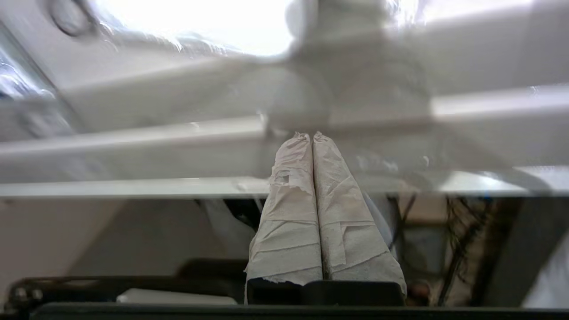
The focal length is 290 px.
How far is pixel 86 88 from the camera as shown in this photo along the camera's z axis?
0.431 metres

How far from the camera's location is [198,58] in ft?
1.166

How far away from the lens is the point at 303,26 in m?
0.302

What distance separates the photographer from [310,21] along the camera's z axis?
296mm

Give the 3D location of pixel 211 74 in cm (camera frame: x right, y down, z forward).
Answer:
(-9.5, -11.0, 36.5)

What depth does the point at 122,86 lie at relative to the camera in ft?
1.349

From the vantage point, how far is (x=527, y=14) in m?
0.253

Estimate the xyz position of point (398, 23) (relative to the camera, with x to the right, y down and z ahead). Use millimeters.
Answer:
(112, -137, 284)

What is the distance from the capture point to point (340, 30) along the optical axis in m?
0.298

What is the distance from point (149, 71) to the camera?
15.15 inches

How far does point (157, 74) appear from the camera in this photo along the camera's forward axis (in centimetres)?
38.5
